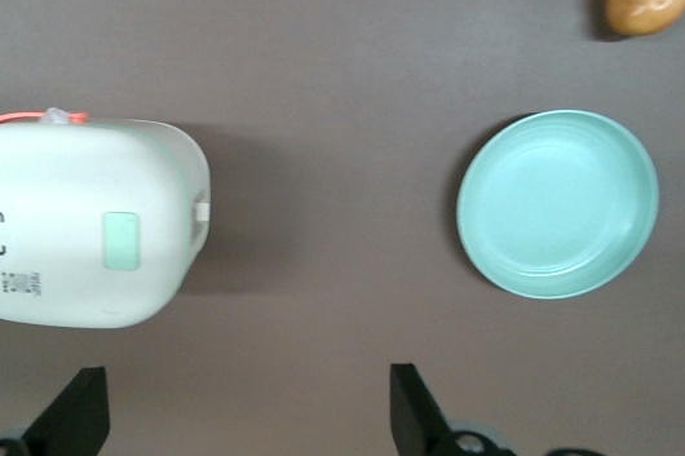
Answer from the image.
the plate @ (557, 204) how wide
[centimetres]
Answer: 20.2 centimetres
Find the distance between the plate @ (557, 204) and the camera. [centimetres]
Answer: 51.8 centimetres
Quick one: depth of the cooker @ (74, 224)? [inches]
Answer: 14.4 inches
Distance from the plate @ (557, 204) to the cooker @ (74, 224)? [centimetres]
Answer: 46.6 centimetres
